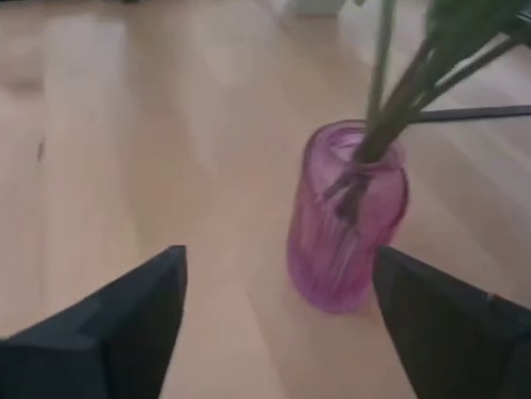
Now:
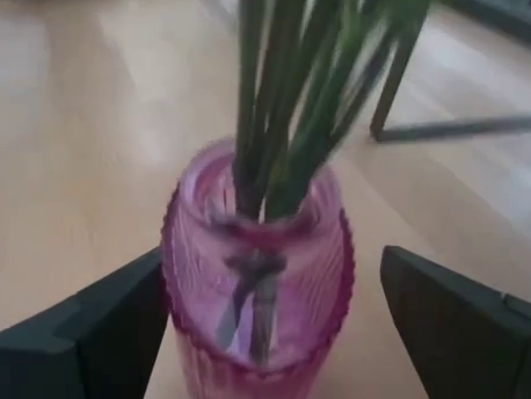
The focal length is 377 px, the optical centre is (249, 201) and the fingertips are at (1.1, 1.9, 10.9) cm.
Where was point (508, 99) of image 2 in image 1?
[505, 92]
